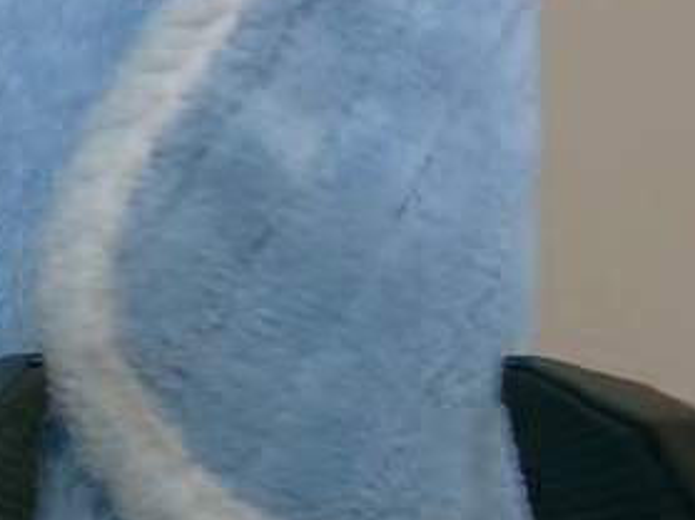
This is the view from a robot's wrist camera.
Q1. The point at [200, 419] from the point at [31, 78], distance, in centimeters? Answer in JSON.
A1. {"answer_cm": 3.8}

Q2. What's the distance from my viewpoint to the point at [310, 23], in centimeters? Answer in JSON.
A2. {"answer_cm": 10.8}

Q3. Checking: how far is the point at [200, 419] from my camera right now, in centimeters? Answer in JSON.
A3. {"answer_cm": 9.3}

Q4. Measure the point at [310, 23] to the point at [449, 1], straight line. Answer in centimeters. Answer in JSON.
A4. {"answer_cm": 2.0}

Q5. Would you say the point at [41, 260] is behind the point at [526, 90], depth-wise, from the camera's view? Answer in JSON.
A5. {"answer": false}

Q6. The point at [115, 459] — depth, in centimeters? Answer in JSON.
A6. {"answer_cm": 8.7}

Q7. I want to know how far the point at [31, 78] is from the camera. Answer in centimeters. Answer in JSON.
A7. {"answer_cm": 9.6}

